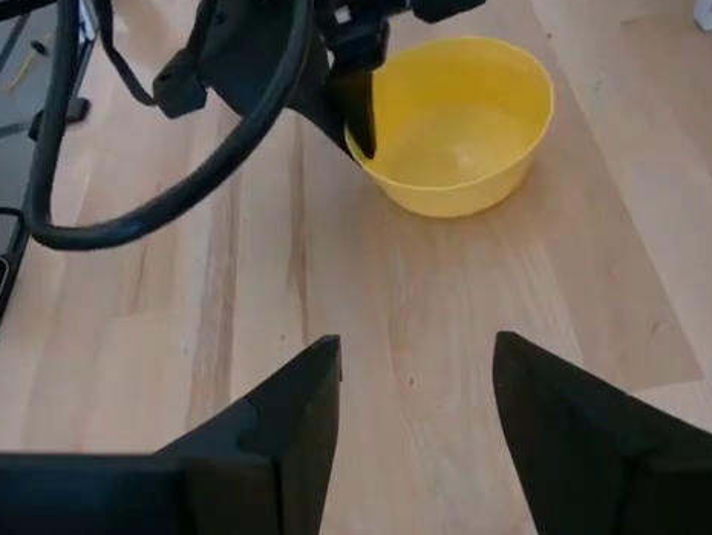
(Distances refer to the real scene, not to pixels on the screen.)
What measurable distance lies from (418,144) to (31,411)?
0.298 meters

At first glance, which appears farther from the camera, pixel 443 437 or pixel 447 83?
pixel 447 83

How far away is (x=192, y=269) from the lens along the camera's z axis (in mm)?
333

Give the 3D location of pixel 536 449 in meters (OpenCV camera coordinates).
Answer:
(0.031, 0.031, 0.083)

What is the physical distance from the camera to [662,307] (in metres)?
0.239

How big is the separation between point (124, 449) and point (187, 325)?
77 mm

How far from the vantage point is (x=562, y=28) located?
1.160 feet

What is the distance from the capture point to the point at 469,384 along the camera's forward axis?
0.806ft

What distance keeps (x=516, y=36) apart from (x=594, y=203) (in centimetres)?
15.9

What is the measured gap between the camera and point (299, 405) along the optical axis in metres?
0.072

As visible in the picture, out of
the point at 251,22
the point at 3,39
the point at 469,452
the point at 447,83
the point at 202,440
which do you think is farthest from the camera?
the point at 3,39

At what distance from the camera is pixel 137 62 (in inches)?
19.27

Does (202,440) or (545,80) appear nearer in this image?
(202,440)

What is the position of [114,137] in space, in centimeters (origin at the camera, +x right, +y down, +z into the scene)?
(-21.1, -11.3, 43.5)

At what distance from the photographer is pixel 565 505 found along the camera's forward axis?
7.4cm

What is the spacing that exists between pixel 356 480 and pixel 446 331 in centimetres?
8.7

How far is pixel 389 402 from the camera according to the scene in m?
0.252

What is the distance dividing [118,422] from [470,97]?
0.959ft

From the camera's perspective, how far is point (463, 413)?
24.0cm

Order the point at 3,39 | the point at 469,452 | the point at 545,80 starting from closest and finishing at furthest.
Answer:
the point at 469,452 < the point at 545,80 < the point at 3,39

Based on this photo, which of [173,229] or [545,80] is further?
[173,229]

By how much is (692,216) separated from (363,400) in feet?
0.650

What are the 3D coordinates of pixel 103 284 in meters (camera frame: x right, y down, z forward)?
(-0.176, 0.012, 0.348)
